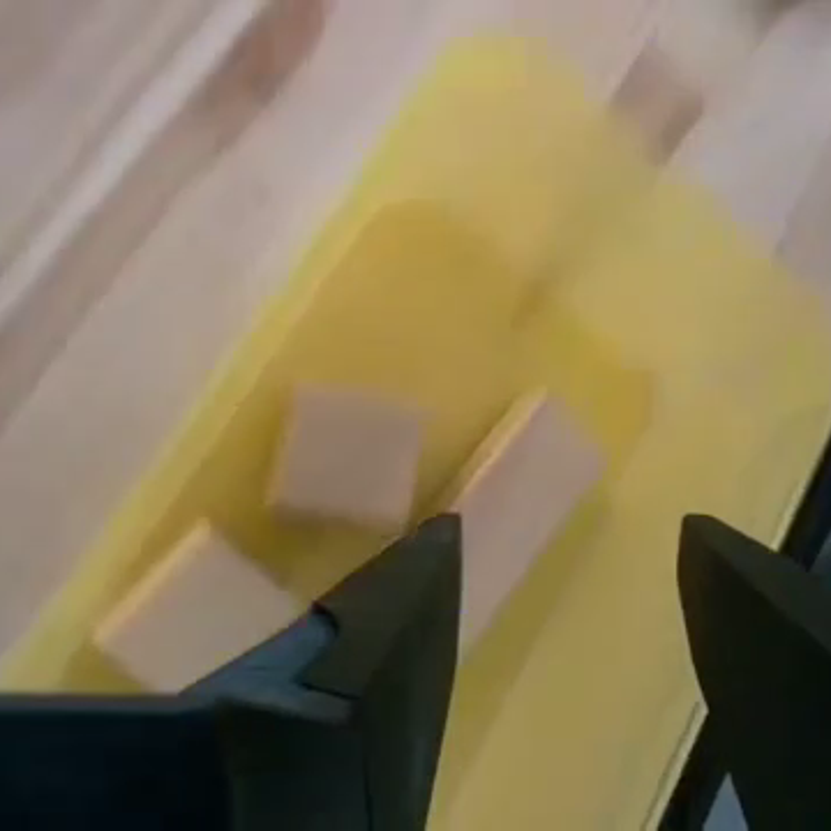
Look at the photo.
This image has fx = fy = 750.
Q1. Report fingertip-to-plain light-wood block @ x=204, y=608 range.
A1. 9 centimetres

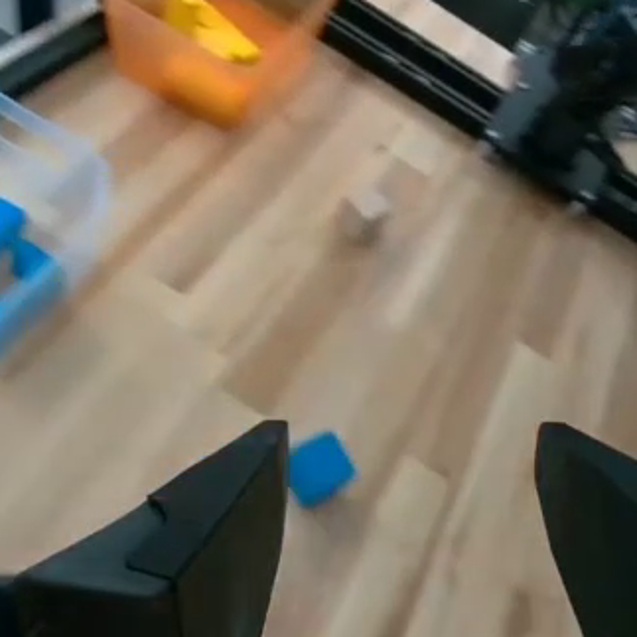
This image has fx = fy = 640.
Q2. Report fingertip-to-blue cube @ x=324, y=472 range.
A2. 27 centimetres

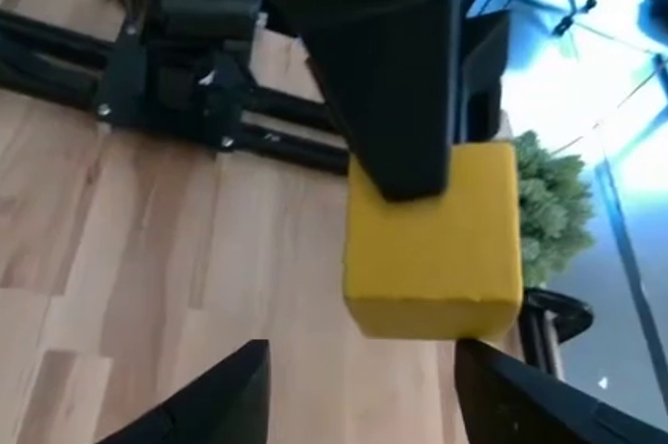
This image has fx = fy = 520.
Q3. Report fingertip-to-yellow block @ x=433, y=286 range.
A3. 2 centimetres

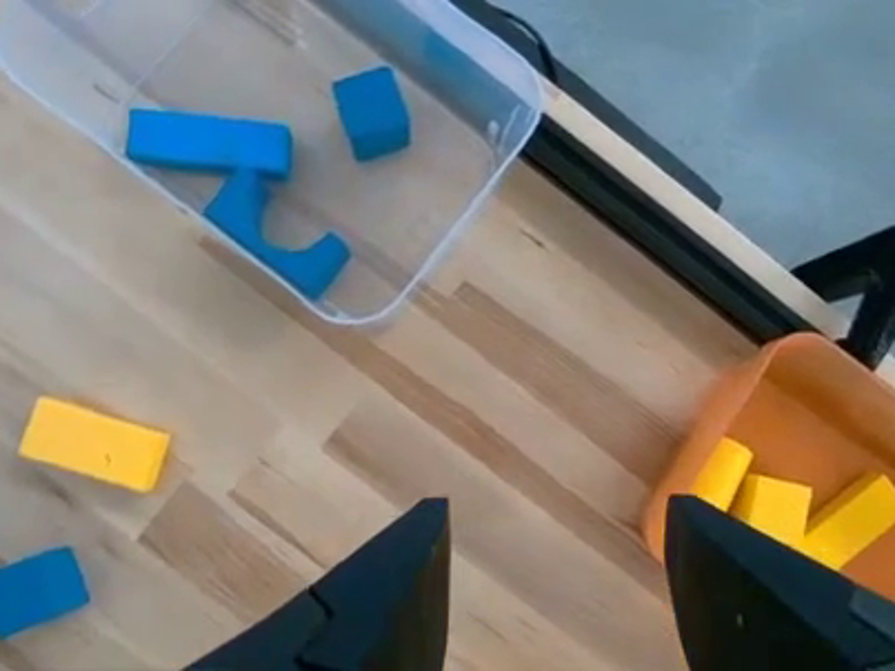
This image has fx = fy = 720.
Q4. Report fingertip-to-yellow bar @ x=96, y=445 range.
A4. 31 centimetres

